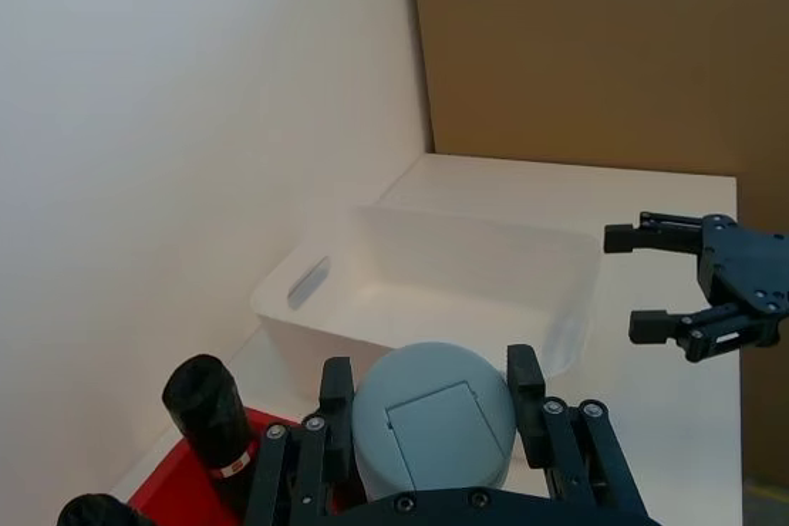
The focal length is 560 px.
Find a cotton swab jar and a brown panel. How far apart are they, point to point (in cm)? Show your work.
Cotton swab jar: pixel (430, 435), depth ≈ 16.2 cm
Brown panel: pixel (634, 12), depth ≈ 78.0 cm
Difference across the image ≈ 44.7 cm
Depth difference = 78.0 - 16.2 = 61.8 cm
Total distance = √(difference across the image² + depth difference²) = √(44.7² + 61.8²) = 76.3 cm
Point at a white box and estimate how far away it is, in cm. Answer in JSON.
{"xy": [421, 283], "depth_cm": 65.6}
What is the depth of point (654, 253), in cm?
70.2
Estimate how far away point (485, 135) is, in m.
0.963
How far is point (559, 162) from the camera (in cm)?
93.0
